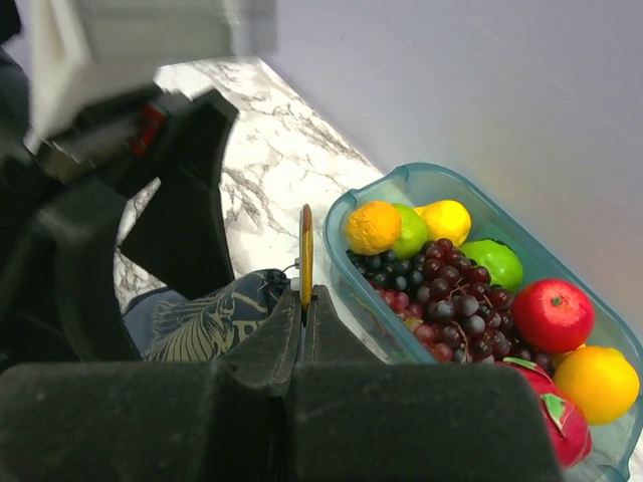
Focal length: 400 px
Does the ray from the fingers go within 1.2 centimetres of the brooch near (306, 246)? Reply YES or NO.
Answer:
NO
